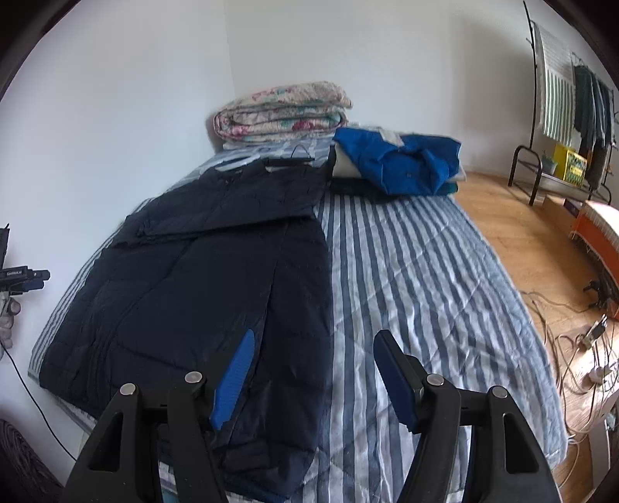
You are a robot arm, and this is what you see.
How far back from the lens is the spot at pixel (303, 163), in mm? Answer in a sentence.
Judging by eye, the spot at pixel (303, 163) is 751 millimetres from the camera.
Distance from the spot at pixel (378, 415) to the spot at pixel (262, 392), in mm? Answer in a sentence.
The Euclidean distance from the spot at pixel (262, 392) to the spot at pixel (378, 415) measures 111 millimetres.
Looking from the camera, how much further away is the spot at pixel (162, 296) than the spot at pixel (268, 414), in mm? Answer in a sentence.
How much farther the spot at pixel (162, 296) is than the spot at pixel (268, 414) from the camera: 117 millimetres.
Is the spot at pixel (262, 392) or is the spot at pixel (154, 395) the farther one from the camera? Answer in a sentence.
Comparing the spot at pixel (262, 392) with the spot at pixel (154, 395), the object at greater depth is the spot at pixel (262, 392).
Depth reading at the spot at pixel (378, 415), in mm? Answer in a sentence.
The estimated depth of the spot at pixel (378, 415) from the camera is 187 millimetres.
How far off is the spot at pixel (353, 471) from whoever took this picture, in mm? Answer in a sentence.
The distance from the camera to the spot at pixel (353, 471) is 148 millimetres.
Based on this photo, what's the distance between the spot at pixel (154, 395) and the spot at pixel (353, 471), in mm? Answer in a sentence.
From the spot at pixel (154, 395) to the spot at pixel (353, 471) it is 178 millimetres.
